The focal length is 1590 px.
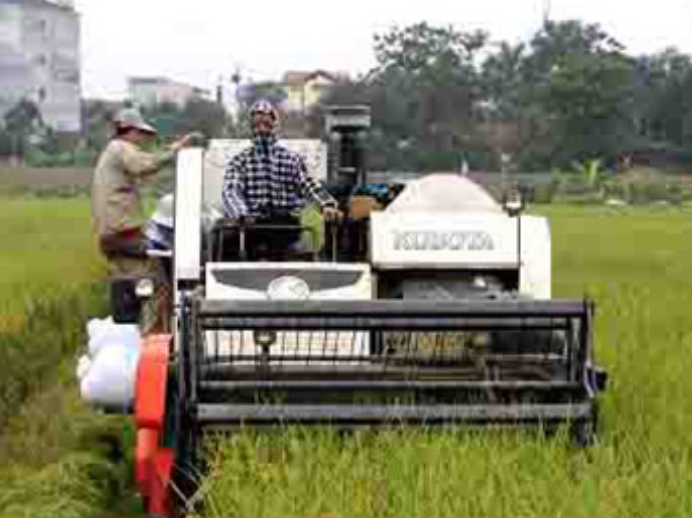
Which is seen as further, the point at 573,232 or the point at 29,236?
the point at 573,232

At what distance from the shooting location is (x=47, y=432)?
28.8 feet

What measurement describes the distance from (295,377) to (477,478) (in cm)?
149

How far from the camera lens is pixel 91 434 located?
8.29 m

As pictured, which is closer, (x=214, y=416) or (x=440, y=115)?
(x=214, y=416)

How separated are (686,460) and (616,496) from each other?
2.61 feet

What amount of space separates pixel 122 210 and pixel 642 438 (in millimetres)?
5396

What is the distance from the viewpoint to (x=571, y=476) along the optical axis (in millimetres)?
5231

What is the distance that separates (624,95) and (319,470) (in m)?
71.0

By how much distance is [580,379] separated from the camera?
20.2ft

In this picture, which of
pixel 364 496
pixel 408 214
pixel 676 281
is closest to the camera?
pixel 364 496

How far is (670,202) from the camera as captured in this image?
6214cm

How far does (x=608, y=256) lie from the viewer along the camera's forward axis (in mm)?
21259

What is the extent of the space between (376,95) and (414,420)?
69.4m

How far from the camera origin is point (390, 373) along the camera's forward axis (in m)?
6.40

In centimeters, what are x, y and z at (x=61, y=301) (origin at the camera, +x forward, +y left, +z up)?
(1358, 243, -36)

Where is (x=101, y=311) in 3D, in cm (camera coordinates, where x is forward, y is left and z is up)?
(1519, 233, -50)

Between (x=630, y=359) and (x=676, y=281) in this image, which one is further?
(x=676, y=281)

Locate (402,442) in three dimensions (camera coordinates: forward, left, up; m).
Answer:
(5.41, -0.19, -0.63)

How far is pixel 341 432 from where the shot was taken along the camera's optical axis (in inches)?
231

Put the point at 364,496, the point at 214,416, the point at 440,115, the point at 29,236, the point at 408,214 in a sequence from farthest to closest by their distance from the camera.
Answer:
the point at 440,115
the point at 29,236
the point at 408,214
the point at 214,416
the point at 364,496

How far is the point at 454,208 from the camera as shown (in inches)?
303

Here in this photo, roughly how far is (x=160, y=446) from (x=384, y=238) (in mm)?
1906
